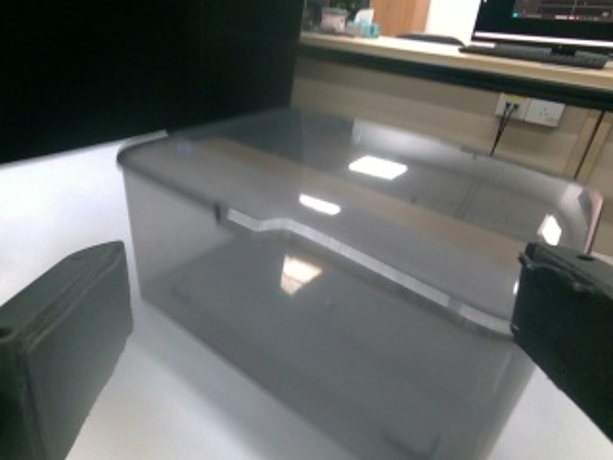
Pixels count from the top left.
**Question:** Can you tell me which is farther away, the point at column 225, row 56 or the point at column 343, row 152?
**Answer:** point at column 225, row 56

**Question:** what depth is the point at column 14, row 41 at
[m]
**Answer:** 0.839

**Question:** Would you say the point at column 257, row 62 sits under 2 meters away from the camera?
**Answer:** Yep

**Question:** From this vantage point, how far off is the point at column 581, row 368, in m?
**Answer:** 0.077

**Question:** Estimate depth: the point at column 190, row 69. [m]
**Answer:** 1.495

